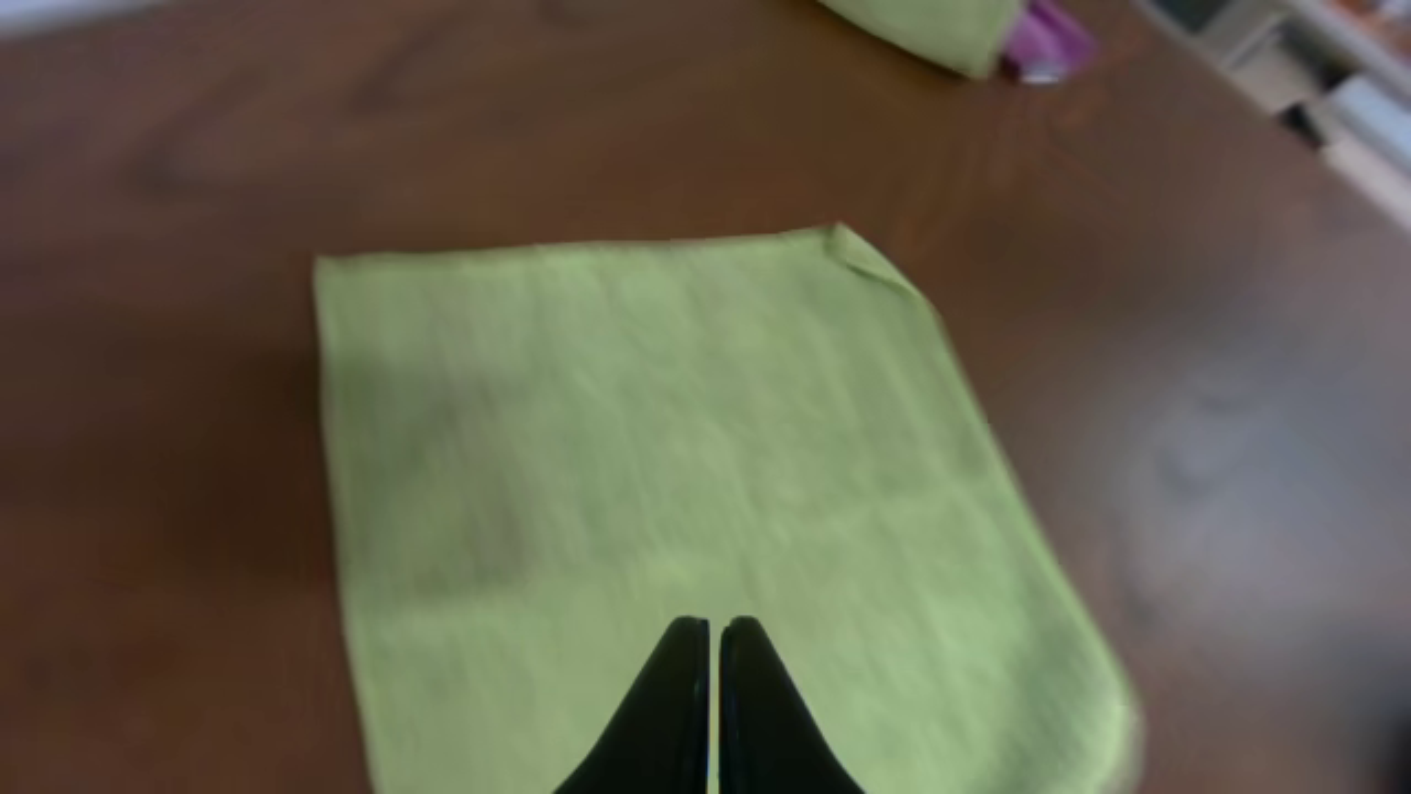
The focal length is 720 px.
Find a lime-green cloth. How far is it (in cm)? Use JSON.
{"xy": [658, 433], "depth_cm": 32.2}
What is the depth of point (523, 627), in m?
0.267
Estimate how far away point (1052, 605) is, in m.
0.345
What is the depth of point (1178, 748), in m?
0.331
